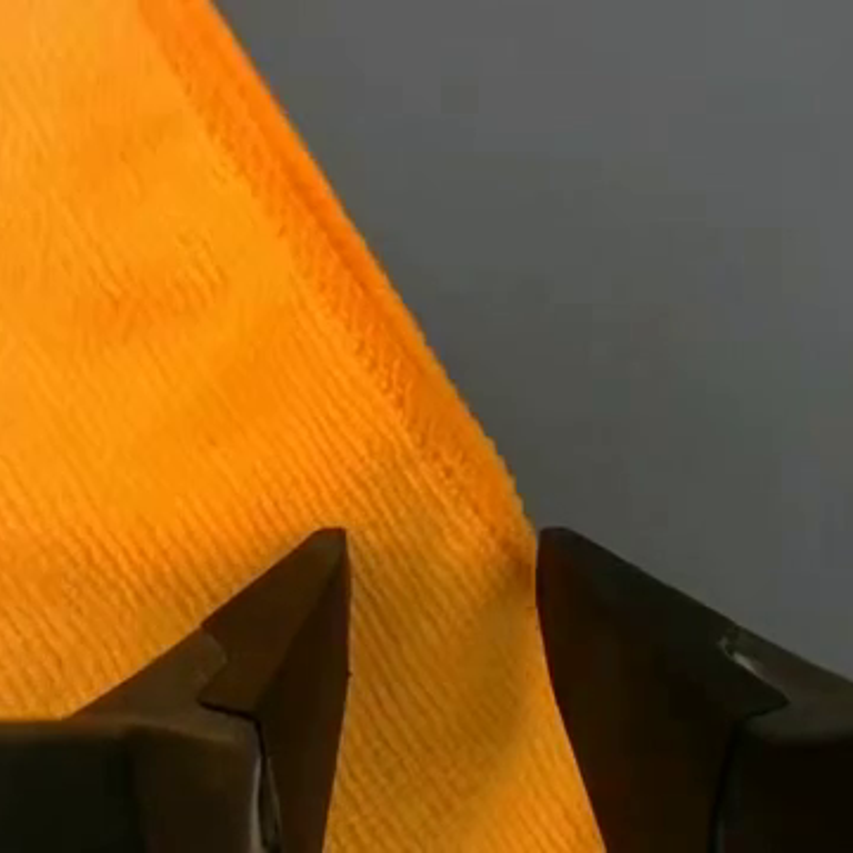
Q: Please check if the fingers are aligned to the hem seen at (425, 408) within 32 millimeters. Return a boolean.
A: True
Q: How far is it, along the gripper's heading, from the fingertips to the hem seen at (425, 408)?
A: To be level with the hem seen at (425, 408), the gripper must still advance 18 millimeters.
